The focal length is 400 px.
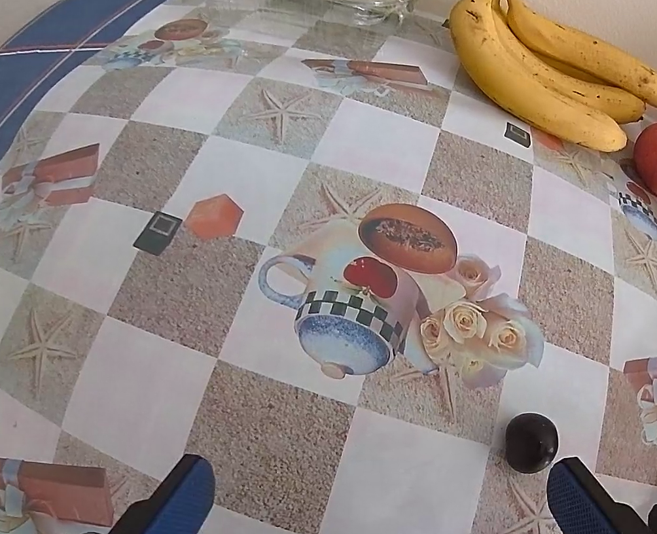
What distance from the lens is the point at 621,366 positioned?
0.179 metres

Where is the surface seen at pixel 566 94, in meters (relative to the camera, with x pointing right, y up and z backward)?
(0.176, 0.144, -0.253)

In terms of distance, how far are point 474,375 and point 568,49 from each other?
0.276 metres

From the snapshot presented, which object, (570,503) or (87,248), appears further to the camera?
(87,248)

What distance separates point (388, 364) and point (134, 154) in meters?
0.198

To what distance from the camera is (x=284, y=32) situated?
30.7cm

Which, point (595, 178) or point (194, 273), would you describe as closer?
point (194, 273)

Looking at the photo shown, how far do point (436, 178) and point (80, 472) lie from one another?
24.5cm

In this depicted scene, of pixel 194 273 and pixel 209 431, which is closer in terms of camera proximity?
pixel 209 431

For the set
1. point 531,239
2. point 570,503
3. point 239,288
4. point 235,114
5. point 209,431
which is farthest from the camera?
point 235,114

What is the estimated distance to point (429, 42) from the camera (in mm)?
316

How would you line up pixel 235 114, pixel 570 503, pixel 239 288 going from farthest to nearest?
pixel 235 114 > pixel 239 288 > pixel 570 503

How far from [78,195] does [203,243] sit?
0.100 m

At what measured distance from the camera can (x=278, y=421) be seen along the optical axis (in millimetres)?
162

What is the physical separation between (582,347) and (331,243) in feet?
0.484

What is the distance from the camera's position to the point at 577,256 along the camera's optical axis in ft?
0.688

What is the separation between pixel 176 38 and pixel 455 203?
0.926ft

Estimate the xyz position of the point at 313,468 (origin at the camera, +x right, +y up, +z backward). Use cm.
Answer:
(-0.8, -8.4, -15.3)

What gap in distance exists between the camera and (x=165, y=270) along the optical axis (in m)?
0.193

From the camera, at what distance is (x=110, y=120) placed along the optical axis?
0.241m

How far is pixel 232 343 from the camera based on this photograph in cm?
17.8

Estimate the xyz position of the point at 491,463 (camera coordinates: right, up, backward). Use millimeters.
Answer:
(74, -88, -156)

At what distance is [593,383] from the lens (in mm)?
175
